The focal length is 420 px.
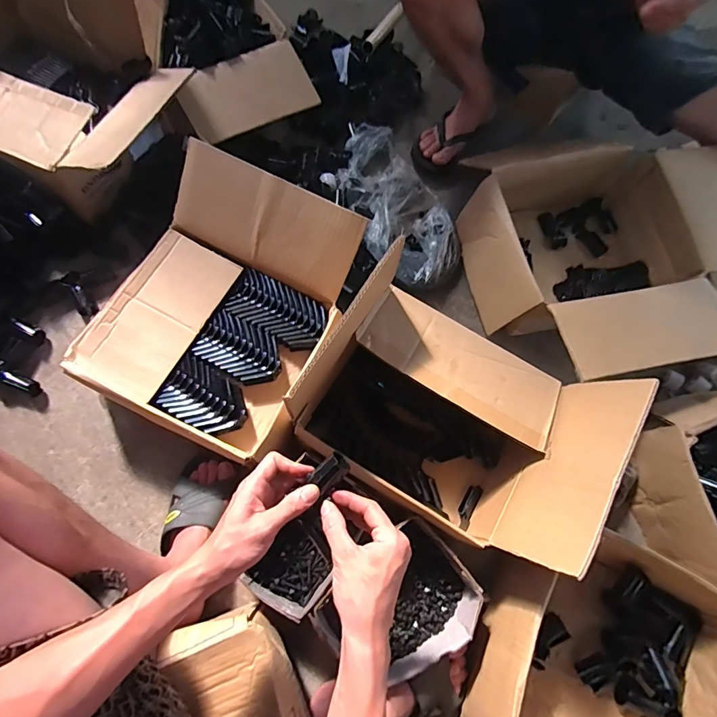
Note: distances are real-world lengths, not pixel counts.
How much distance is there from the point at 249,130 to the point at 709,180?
858mm

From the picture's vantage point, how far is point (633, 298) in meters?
0.68

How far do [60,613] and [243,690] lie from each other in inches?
9.94

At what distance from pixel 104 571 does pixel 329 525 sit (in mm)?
249

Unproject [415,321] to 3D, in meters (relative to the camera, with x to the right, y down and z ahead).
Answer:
(0.086, -0.055, 0.648)

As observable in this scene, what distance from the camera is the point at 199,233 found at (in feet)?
2.23

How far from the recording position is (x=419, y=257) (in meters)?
0.82

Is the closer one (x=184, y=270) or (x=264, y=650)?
(x=264, y=650)

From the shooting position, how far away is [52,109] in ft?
2.33

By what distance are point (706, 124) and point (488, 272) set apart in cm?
51.1

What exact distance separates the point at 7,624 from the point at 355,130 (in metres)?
0.96

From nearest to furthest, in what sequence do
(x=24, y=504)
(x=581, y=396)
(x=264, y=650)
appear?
(x=24, y=504)
(x=264, y=650)
(x=581, y=396)

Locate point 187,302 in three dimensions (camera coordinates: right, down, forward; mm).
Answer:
(-270, -87, 646)

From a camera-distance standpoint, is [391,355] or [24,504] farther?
[391,355]

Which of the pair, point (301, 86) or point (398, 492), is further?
point (301, 86)

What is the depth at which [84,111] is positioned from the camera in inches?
27.64

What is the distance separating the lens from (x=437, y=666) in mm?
558

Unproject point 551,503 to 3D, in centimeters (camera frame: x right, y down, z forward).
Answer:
(23.8, 18.1, 52.6)

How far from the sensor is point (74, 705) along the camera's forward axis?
0.31 meters

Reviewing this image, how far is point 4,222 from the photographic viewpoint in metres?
0.69

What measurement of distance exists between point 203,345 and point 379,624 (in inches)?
18.07

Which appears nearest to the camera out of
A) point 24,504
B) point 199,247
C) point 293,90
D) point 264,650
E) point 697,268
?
point 24,504

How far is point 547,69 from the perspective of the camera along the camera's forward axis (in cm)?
90.4
